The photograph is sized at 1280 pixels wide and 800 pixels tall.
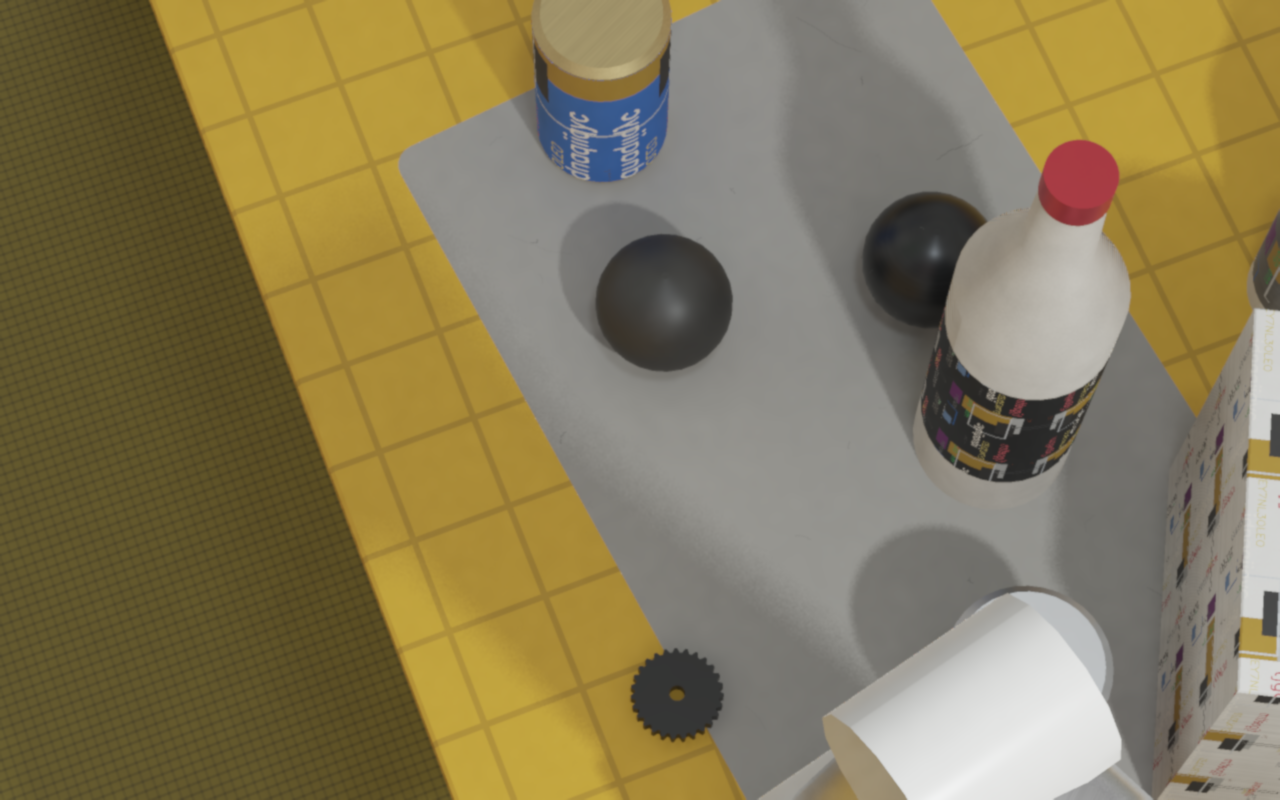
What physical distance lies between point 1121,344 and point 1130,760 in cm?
21.0

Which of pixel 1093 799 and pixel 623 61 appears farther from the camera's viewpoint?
pixel 623 61

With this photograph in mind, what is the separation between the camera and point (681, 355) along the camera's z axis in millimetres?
1429

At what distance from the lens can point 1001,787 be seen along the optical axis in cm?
94.0

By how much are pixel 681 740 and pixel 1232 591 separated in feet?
0.95

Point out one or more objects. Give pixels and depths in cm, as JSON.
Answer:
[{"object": "can", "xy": [602, 84], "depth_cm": 140.0}, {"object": "ball", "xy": [917, 254], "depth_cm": 142.5}]

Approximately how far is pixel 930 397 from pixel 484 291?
0.24 metres

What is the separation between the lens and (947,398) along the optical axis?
135.8 centimetres

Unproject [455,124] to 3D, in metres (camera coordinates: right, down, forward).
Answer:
(-0.094, -0.140, 1.518)

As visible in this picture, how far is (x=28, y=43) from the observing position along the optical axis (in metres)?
2.59

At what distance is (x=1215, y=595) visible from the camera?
4.201ft

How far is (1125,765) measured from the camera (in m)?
1.40

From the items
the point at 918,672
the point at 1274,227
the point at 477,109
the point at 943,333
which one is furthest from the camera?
the point at 477,109

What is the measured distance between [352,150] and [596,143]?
13.5cm

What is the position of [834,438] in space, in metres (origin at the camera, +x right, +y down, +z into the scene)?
(0.095, 0.019, 1.460)

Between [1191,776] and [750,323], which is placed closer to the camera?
[1191,776]

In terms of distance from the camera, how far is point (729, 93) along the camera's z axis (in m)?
1.52

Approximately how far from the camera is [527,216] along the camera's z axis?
1.50 metres
